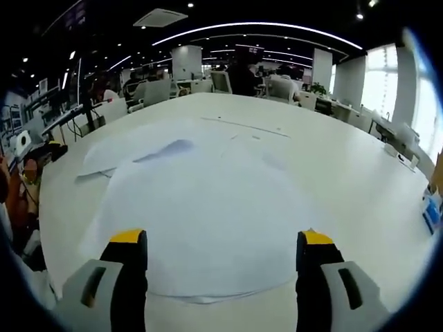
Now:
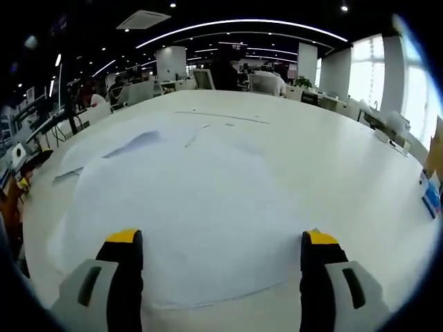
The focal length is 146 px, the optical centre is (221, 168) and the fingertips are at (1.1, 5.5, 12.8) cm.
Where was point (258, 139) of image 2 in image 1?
[282, 153]
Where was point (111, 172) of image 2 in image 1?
[144, 177]
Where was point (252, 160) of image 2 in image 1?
[279, 173]
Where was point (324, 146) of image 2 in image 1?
[338, 161]
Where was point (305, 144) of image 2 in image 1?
[322, 159]
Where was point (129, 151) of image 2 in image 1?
[160, 157]
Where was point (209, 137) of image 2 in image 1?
[238, 149]
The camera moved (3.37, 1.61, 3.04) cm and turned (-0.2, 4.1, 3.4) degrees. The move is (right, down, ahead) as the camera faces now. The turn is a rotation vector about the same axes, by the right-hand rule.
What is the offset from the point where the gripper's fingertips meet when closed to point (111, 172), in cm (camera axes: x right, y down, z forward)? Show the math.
Same point in image 1: (144, 177)
Lens distortion: too large to triangulate
Depth ≈ 17.9 cm
Right of the camera ≈ -17.2 cm
Down from the camera ≈ 0.7 cm
From the fingertips = (right, down, depth) − fingertips = (-17.2, 0.7, 17.9) − (1.1, 5.5, 12.8) = (-18.3, -4.8, 5.1) cm
If I closed now, would that point be between the fingertips? no
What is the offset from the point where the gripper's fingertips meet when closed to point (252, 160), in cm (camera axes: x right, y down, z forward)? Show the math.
Same point in image 1: (279, 173)
Lens distortion: too large to triangulate
Depth ≈ 20.9 cm
Right of the camera ≈ 4.6 cm
Down from the camera ≈ -1.2 cm
From the fingertips = (right, down, depth) − fingertips = (4.6, -1.2, 20.9) − (1.1, 5.5, 12.8) = (3.5, -6.7, 8.1) cm
If I closed now, would that point be between the fingertips? no
